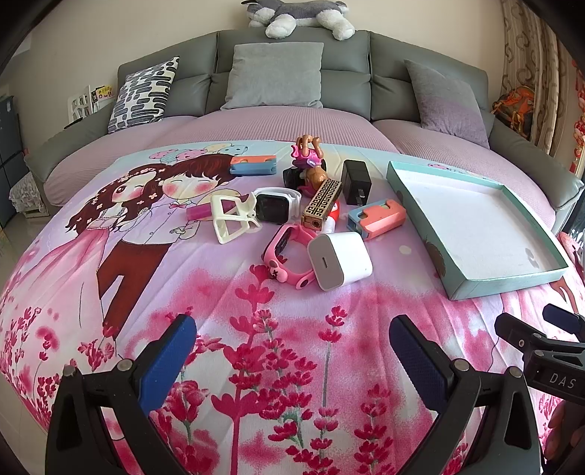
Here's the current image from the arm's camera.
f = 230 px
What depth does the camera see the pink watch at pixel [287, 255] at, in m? 0.21 m.
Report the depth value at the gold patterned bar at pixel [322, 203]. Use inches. 9 in.
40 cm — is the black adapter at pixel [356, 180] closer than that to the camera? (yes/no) Yes.
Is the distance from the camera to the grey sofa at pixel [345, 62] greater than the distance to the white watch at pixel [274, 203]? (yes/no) Yes.
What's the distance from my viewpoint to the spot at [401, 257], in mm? 209 mm.
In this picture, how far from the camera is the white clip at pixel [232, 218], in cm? 21 cm.
